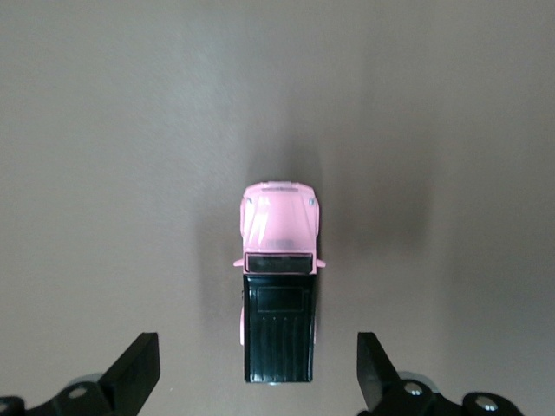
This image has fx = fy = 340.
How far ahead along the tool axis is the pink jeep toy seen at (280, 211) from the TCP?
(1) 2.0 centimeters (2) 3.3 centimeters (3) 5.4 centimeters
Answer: 2
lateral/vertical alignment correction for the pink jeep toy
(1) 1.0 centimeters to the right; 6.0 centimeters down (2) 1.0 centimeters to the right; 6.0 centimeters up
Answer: 2
